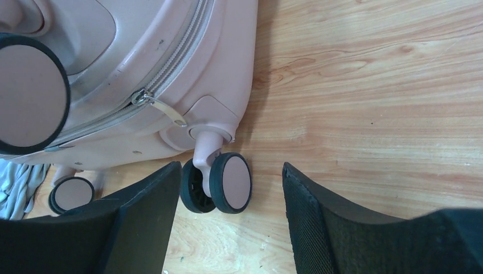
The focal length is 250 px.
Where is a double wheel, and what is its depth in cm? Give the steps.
Position in the image: (230, 175)
Edges: (216, 156), (216, 207)
Apparent span = 207 - 156 = 51 px
Real span: about 4.2 cm
Distance from the camera = focal length * real span / apparent span = 250 * 4.2 / 51 = 20.6 cm
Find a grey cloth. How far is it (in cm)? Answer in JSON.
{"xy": [22, 177], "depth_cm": 52.1}
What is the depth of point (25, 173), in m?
0.523
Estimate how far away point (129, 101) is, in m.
0.169
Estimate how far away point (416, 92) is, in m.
0.191
